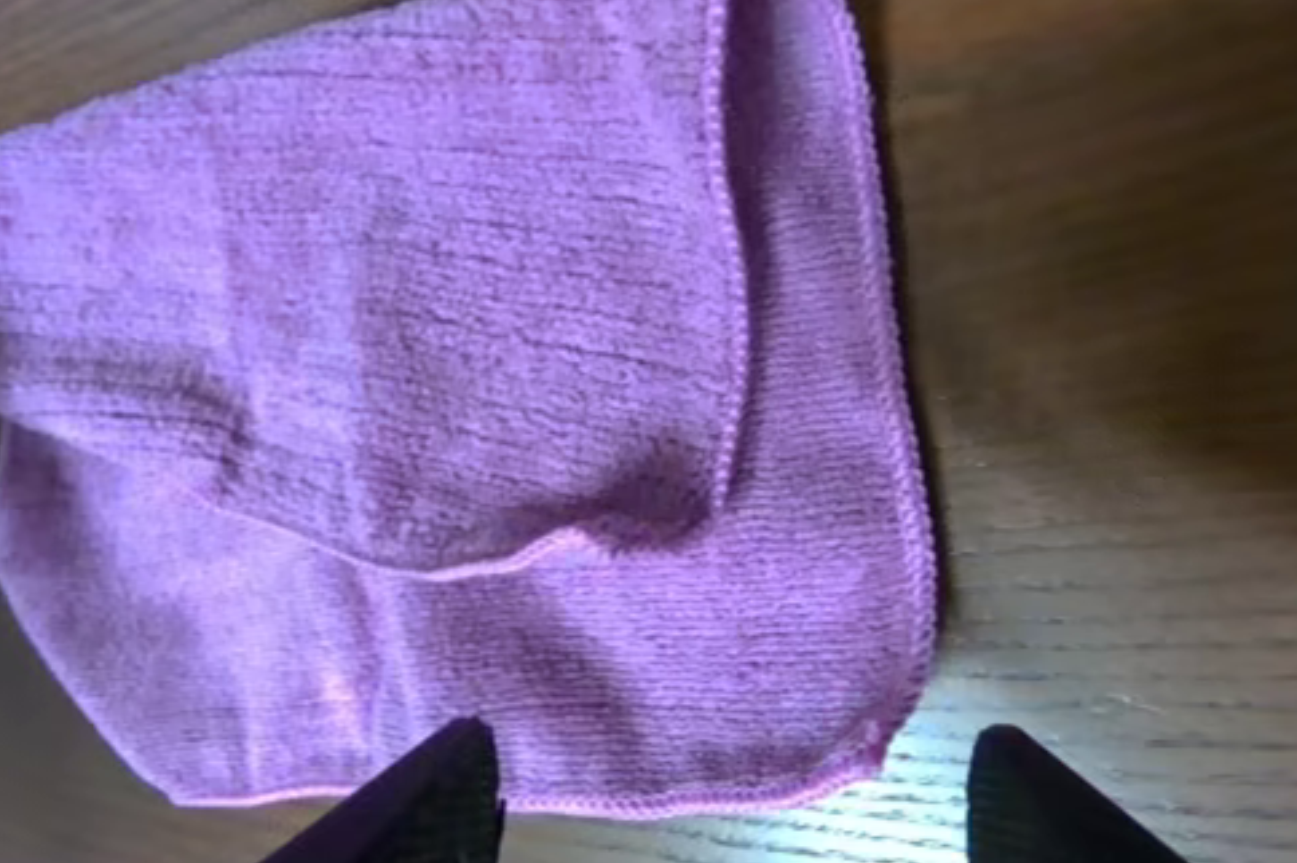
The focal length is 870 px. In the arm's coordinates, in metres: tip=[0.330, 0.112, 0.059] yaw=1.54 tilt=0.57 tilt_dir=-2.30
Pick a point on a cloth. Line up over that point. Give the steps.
Cloth: at (405, 306)
Where the gripper would land: (896, 646)
Gap right in the image ≈ -0.111 m
Gap up in the image ≈ 0.065 m
Image right, in the arm's axes = (cos(yaw), sin(yaw)) = (cos(1.54), sin(1.54)) = (0.031, 1.000)
Image up, in the arm's axes = (-sin(yaw), cos(yaw)) = (-1.000, 0.031)
Move = gap right × image right + gap up × image up = -0.111 × (0.031, 1.000) + 0.065 × (-1.000, 0.031) = (-0.068, -0.109) m
Goal = tip + move = (0.330, 0.112) + (-0.068, -0.109) = (0.262, 0.003) m
Length of the move = √((-0.068)² + (-0.109)²) = 0.128 m
Lined up before the move (within 0.02 m)? 0.128 ≥ 0.02, so no
